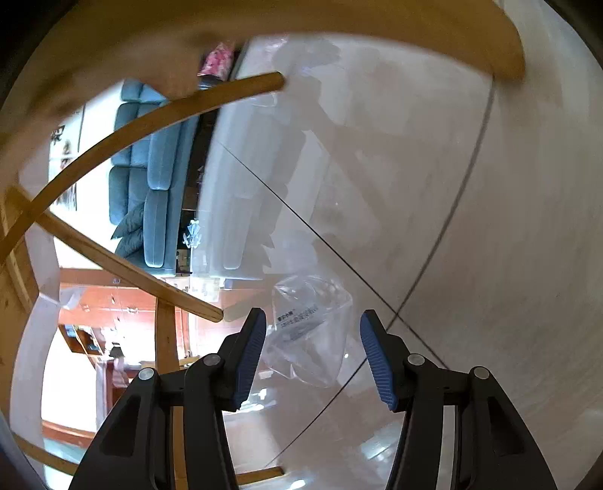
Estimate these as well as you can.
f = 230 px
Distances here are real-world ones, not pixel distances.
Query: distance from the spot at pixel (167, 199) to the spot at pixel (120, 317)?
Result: about 2010 millimeters
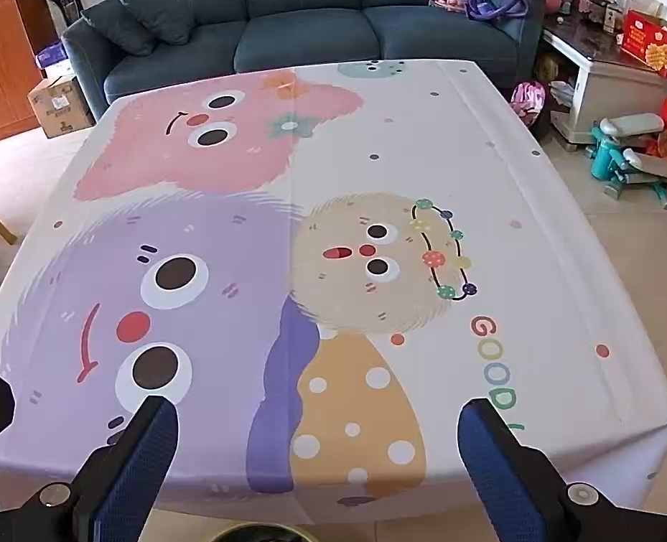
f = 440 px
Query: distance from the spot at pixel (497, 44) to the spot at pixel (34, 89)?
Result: about 2470 millimeters
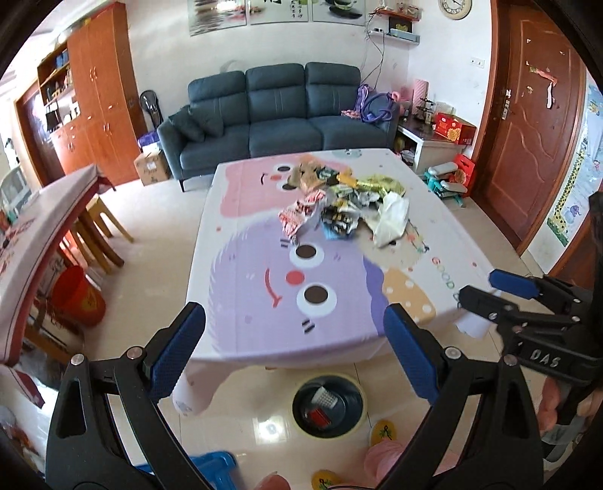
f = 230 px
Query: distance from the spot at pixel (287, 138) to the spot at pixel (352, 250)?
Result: about 1606 millimeters
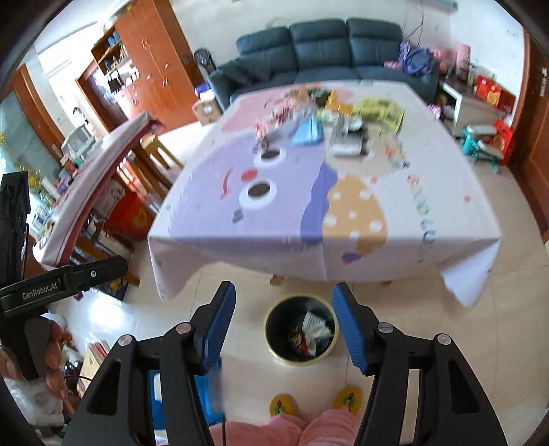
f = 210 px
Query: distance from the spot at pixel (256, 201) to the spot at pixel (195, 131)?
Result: about 2467 millimeters
